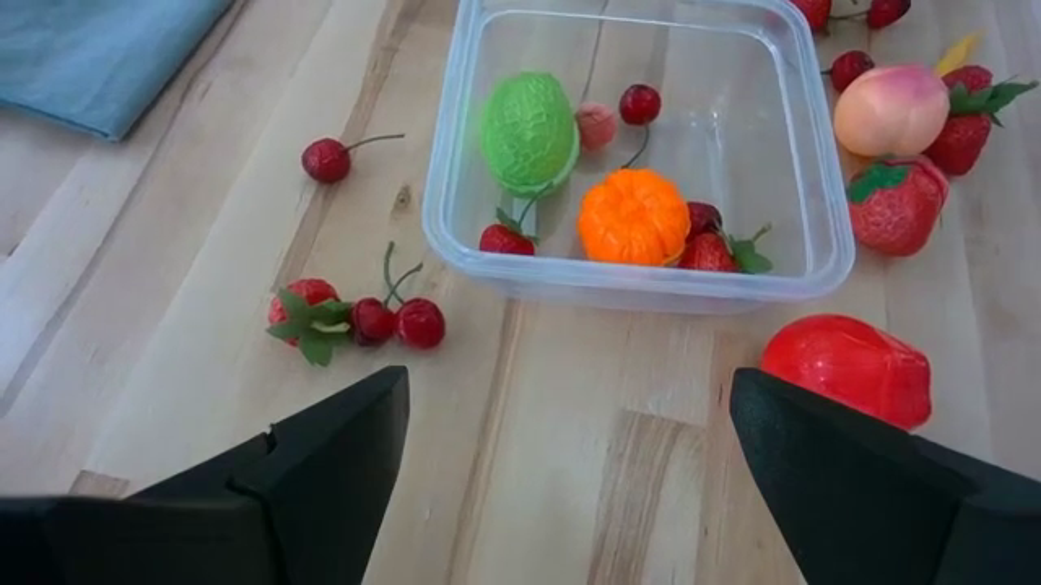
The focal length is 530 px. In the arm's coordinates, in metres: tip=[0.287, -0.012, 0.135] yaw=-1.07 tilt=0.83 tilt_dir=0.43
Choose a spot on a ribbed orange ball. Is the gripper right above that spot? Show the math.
Ribbed orange ball: at (633, 218)
Spot straight below the gripper: (529, 484)
Offset right in the picture ≈ 0.045 m
Offset up in the picture ≈ 0.108 m
Picture right, in the arm's axes = (cos(yaw), sin(yaw)) = (cos(-1.07), sin(-1.07)) = (0.480, -0.877)
Picture up, in the arm's axes = (-sin(yaw), cos(yaw)) = (0.877, 0.480)
Move = offset right × picture right + offset up × picture up = 0.045 × (0.480, -0.877) + 0.108 × (0.877, 0.480) = (0.116, 0.012) m
Target = tip + move = (0.287, -0.012) + (0.116, 0.012) = (0.403, 0.000) m
Distance to move = √(0.116² + 0.012²) = 0.117 m
Lined up (within 0.02 m)? 0.117 ≥ 0.02, so no
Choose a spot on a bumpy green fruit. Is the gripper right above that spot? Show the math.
Bumpy green fruit: at (529, 134)
Spot straight below the gripper: (529, 484)
Offset right in the picture ≈ -0.002 m
Offset up in the picture ≈ 0.147 m
Picture right, in the arm's axes = (cos(yaw), sin(yaw)) = (cos(-1.07), sin(-1.07)) = (0.480, -0.877)
Picture up, in the arm's axes = (-sin(yaw), cos(yaw)) = (0.877, 0.480)
Move = offset right × picture right + offset up × picture up = -0.002 × (0.480, -0.877) + 0.147 × (0.877, 0.480) = (0.128, 0.072) m
Target = tip + move = (0.287, -0.012) + (0.128, 0.072) = (0.415, 0.060) m
Distance to move = √(0.128² + 0.072²) = 0.147 m
Lined up (within 0.02 m)? 0.147 ≥ 0.02, so no
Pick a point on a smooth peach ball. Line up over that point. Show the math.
Smooth peach ball: at (893, 111)
Spot straight below the gripper: (529, 484)
Offset right in the picture ≈ 0.191 m
Offset up in the picture ≈ 0.180 m
Picture right, in the arm's axes = (cos(yaw), sin(yaw)) = (cos(-1.07), sin(-1.07)) = (0.480, -0.877)
Picture up, in the arm's axes = (-sin(yaw), cos(yaw)) = (0.877, 0.480)
Move = offset right × picture right + offset up × picture up = 0.191 × (0.480, -0.877) + 0.180 × (0.877, 0.480) = (0.250, -0.081) m
Target = tip + move = (0.287, -0.012) + (0.250, -0.081) = (0.537, -0.093) m
Distance to move = √(0.250² + (-0.081)²) = 0.263 m
Lined up before moving (within 0.02 m)? 0.263 ≥ 0.02, so no
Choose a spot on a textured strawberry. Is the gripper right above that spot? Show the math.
Textured strawberry: at (898, 202)
Spot straight below the gripper: (529, 484)
Offset right in the picture ≈ 0.179 m
Offset up in the picture ≈ 0.125 m
Picture right, in the arm's axes = (cos(yaw), sin(yaw)) = (cos(-1.07), sin(-1.07)) = (0.480, -0.877)
Picture up, in the arm's axes = (-sin(yaw), cos(yaw)) = (0.877, 0.480)
Move = offset right × picture right + offset up × picture up = 0.179 × (0.480, -0.877) + 0.125 × (0.877, 0.480) = (0.196, -0.097) m
Target = tip + move = (0.287, -0.012) + (0.196, -0.097) = (0.483, -0.109) m
Distance to move = √(0.196² + (-0.097)²) = 0.219 m
Lined up (within 0.02 m)? 0.219 ≥ 0.02, so no
